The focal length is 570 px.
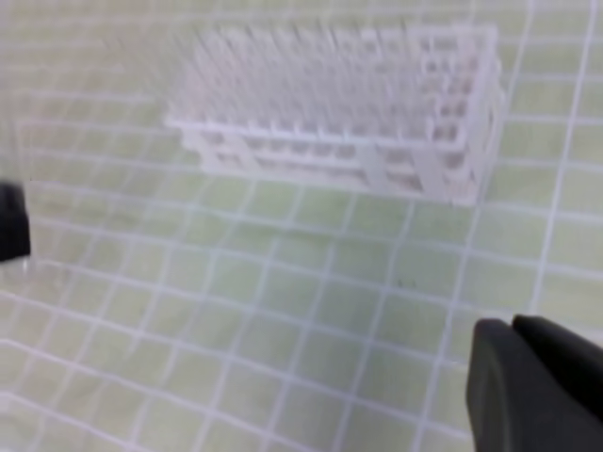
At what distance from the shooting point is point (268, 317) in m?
0.417

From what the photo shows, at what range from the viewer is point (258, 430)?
38.0 cm

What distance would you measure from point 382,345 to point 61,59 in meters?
0.515

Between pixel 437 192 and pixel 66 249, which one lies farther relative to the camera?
pixel 66 249

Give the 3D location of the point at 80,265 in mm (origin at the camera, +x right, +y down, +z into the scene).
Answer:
(-185, 20, 505)

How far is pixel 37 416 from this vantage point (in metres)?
0.445

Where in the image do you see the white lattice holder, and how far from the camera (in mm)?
(349, 94), 401 mm

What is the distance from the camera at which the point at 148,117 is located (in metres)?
0.567

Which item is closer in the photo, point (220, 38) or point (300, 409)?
point (300, 409)

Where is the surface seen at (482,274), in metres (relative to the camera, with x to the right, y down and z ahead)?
(0.126, 0.021, 0.378)

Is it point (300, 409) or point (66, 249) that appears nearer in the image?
point (300, 409)

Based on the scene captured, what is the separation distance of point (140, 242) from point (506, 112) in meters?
0.311

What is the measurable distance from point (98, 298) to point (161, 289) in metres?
0.060

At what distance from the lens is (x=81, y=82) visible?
2.075 feet

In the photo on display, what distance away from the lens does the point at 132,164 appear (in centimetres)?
54.3

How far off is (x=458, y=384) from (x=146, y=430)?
217 mm

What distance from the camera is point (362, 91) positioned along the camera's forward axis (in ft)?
1.304

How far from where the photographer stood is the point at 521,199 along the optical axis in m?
0.393
